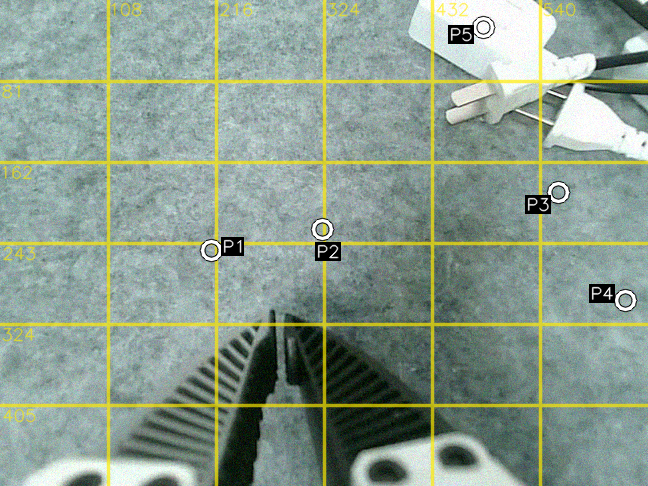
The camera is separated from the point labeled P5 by 161 mm.
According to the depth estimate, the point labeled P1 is 162 mm from the camera.
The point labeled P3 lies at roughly 165 mm from the camera.
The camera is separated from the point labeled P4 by 160 mm.
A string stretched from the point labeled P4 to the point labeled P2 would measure 108 mm.
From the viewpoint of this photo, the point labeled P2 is 164 mm away.
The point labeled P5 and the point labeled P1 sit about 123 mm from each other.
